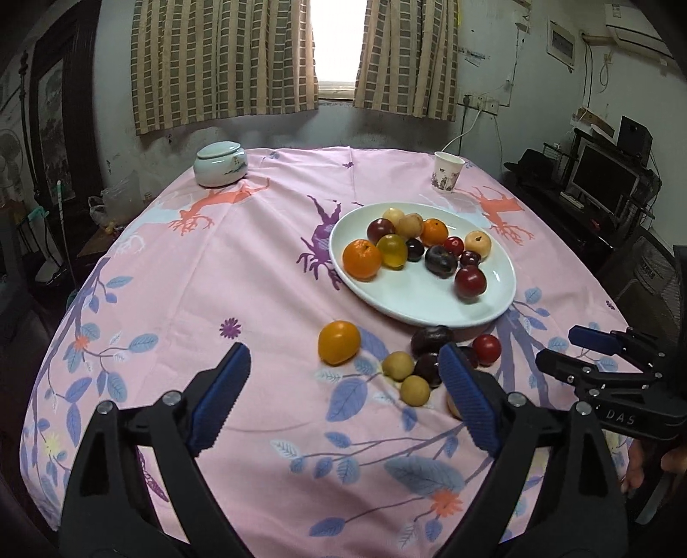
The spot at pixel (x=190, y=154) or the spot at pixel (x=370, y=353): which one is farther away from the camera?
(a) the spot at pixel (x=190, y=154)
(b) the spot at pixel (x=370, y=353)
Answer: (a) the spot at pixel (x=190, y=154)
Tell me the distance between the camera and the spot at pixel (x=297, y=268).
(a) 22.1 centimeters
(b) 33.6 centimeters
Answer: (b) 33.6 centimeters
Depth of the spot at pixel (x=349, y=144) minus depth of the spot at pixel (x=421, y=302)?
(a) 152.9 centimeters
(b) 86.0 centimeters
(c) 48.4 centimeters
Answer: (b) 86.0 centimeters
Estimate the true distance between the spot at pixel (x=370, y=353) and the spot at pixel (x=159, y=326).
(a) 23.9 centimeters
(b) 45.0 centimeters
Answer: (a) 23.9 centimeters
